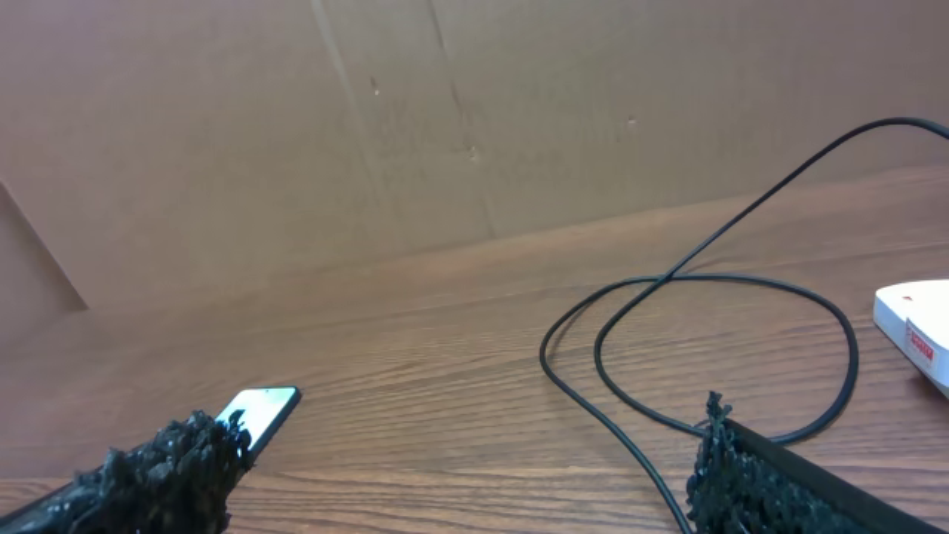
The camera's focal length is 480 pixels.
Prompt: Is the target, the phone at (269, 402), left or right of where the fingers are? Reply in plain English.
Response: Left, as far as I can tell.

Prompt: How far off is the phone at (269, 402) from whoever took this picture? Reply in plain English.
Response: About 18 inches.

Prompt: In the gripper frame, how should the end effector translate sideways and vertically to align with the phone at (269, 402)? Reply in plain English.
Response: Move the gripper 7 inches left and 9 inches down.

